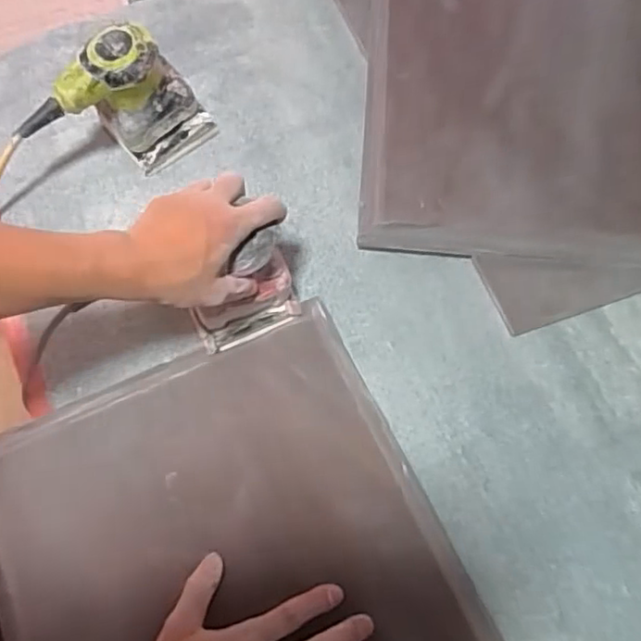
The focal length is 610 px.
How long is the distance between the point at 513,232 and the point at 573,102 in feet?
0.61

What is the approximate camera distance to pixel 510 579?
1.793 ft

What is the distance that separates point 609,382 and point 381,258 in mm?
253

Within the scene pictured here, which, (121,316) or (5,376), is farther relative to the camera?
(5,376)

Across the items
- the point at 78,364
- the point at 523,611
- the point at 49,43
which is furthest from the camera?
the point at 49,43

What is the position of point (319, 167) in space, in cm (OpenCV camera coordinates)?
(-0.3, -17.8, 69.9)

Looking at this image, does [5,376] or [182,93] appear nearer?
[182,93]

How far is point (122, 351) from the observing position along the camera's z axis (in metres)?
0.60

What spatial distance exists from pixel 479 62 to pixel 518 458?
452 mm

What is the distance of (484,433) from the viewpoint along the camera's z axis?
59.2 centimetres

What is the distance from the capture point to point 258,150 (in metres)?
0.70

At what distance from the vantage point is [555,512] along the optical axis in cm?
57.2

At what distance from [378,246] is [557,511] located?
299 millimetres

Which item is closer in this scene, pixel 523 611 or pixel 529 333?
pixel 523 611

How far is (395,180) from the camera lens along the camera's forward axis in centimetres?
66.6

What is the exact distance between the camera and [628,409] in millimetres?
611

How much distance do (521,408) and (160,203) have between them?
0.39 m

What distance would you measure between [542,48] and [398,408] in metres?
0.46

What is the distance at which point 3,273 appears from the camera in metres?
0.37

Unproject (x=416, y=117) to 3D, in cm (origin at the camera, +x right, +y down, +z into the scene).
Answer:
(10.9, -23.4, 69.6)

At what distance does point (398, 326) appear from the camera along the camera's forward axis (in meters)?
0.63

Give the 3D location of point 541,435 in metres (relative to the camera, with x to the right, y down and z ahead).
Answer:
(0.206, 0.107, 0.595)

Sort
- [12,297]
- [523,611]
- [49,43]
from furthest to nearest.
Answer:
[49,43], [523,611], [12,297]
